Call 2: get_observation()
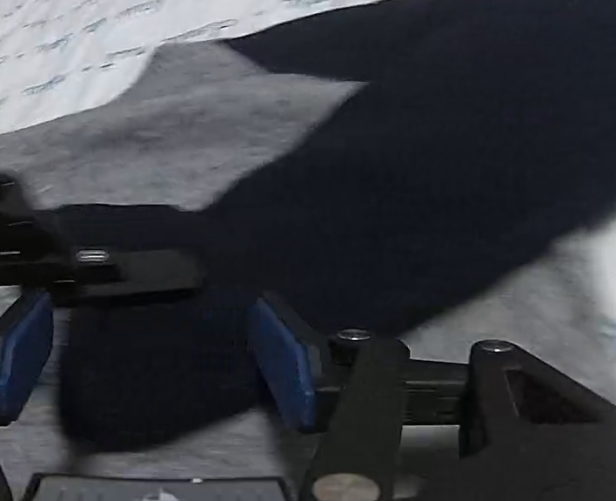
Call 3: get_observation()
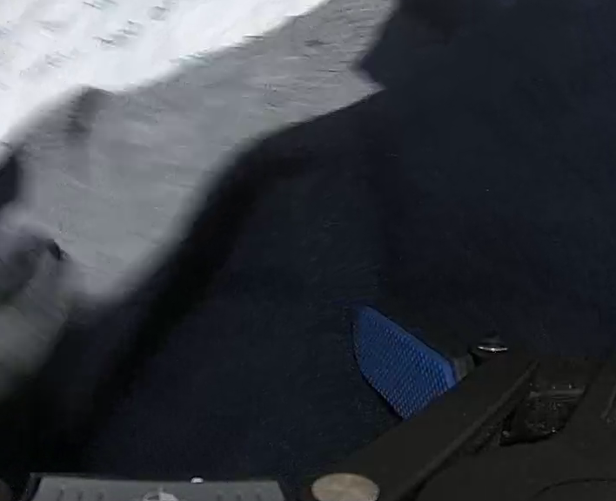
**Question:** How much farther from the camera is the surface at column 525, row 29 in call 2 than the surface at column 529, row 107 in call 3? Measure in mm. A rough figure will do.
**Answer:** 76 mm.

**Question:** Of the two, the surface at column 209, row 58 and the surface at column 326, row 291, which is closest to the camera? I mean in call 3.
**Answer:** The surface at column 326, row 291.

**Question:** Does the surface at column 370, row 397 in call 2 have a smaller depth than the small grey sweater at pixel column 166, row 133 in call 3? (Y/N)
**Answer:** Y.

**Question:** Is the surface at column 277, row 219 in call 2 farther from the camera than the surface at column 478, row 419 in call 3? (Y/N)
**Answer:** Y.

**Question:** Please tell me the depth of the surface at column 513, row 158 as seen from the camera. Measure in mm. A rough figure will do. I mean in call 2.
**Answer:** 186 mm.

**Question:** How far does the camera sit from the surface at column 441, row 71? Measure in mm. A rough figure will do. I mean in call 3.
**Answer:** 168 mm.

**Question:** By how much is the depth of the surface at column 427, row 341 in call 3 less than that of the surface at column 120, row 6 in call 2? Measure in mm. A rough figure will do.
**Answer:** 339 mm.

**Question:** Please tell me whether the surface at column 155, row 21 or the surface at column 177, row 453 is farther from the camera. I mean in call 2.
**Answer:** The surface at column 155, row 21.

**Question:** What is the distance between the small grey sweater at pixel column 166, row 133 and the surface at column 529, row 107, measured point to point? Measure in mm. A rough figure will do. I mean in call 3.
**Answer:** 158 mm.

